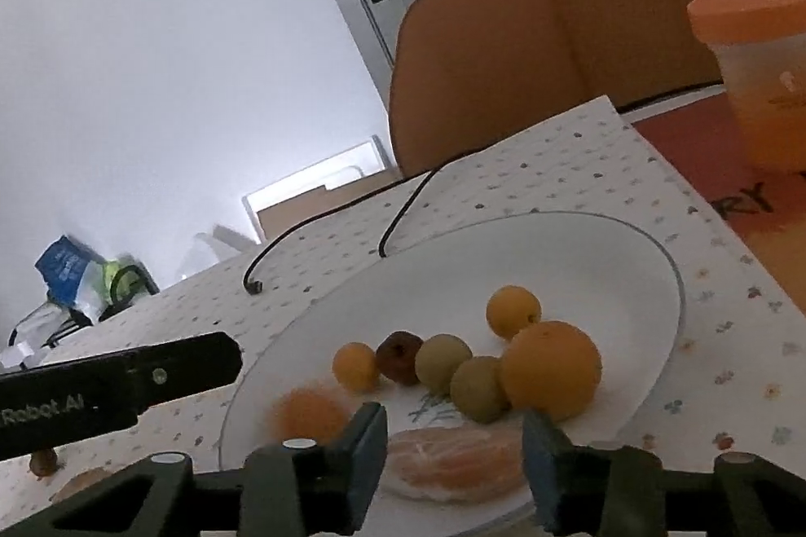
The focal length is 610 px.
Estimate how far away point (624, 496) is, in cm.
8.0
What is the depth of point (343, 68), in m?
1.62
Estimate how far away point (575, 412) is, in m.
0.21
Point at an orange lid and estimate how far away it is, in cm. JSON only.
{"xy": [753, 11], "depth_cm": 27.3}
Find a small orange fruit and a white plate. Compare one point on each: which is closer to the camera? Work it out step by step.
Small orange fruit: at (549, 372), depth: about 21.3 cm
White plate: at (599, 273), depth: about 26.7 cm
Compare the depths: 21.3 < 26.7
Closer: small orange fruit
